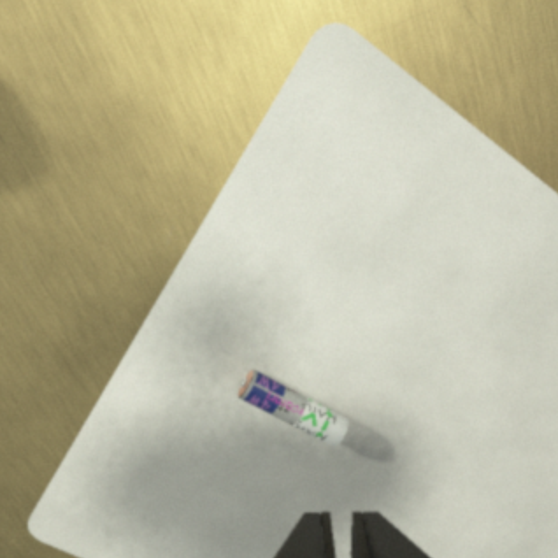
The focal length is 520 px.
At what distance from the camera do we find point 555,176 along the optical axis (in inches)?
8.46

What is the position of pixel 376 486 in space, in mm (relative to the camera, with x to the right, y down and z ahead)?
(49, 104, 249)

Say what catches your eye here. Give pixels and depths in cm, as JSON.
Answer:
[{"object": "battery", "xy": [293, 407], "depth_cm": 22.1}]

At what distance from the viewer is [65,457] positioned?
0.782ft

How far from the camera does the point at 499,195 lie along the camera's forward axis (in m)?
0.21

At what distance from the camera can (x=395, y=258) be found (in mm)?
220

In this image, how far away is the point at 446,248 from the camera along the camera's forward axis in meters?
0.22

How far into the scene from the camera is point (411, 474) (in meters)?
0.25

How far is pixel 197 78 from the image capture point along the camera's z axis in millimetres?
202

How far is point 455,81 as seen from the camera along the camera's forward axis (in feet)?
0.67
